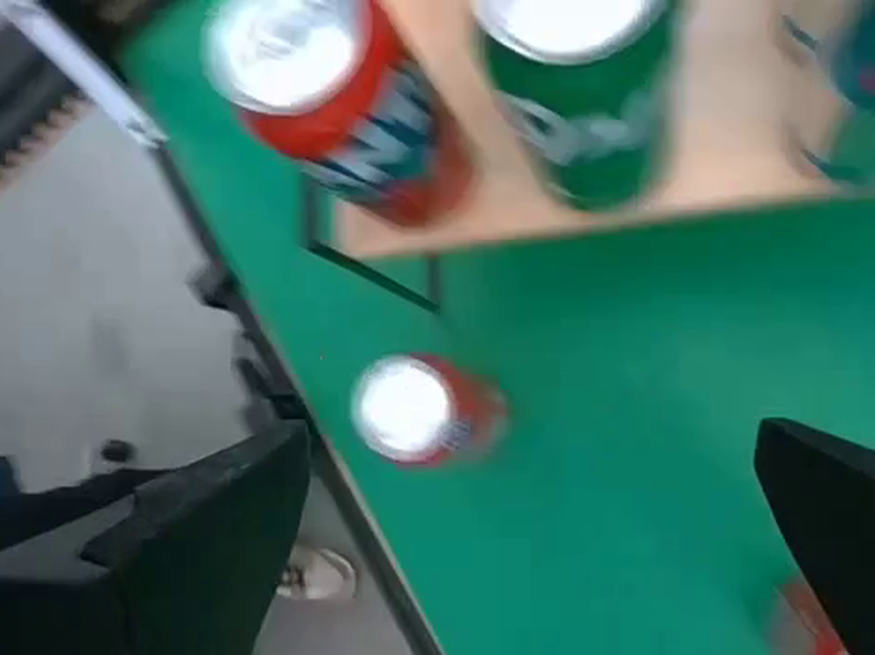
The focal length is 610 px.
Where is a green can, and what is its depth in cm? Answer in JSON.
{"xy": [576, 55], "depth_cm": 17.1}
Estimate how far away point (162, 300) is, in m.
1.592
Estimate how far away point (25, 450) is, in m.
1.667
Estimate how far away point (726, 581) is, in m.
0.386
